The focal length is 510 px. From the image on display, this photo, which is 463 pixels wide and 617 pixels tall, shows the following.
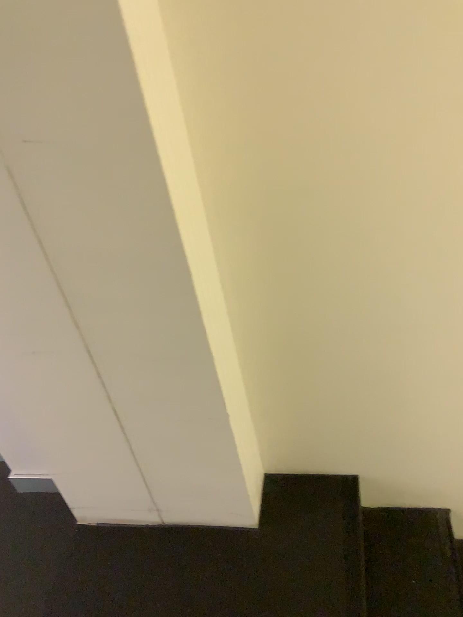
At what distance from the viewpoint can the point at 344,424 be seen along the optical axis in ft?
4.81

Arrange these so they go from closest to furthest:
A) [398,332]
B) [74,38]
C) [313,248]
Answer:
[74,38]
[313,248]
[398,332]

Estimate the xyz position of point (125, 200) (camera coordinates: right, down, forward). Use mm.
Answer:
(-193, -193, 930)

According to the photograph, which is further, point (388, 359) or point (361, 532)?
point (361, 532)

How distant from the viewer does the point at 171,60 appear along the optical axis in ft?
3.11

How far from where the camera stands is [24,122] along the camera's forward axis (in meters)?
0.87

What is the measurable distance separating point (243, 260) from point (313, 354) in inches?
12.7

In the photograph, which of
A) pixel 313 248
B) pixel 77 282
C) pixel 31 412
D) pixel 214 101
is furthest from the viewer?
pixel 31 412

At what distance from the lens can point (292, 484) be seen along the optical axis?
1.59 metres

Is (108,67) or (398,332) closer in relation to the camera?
(108,67)

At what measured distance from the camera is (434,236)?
1.09 meters

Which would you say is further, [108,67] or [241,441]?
[241,441]

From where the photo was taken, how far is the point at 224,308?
1.27m

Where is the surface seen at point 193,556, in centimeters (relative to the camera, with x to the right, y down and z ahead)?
(-11, 71, 146)

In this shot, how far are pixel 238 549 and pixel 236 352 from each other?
57cm

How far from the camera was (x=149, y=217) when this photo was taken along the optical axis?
0.94 m

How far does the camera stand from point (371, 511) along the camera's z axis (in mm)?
1646

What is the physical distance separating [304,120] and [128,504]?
1170mm

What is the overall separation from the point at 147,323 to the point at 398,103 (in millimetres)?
653

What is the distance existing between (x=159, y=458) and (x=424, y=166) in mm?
958

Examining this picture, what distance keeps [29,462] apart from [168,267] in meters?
1.03

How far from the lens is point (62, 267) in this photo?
104 cm

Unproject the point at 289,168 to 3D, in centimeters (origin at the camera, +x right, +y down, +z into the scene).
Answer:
(12, -28, 105)
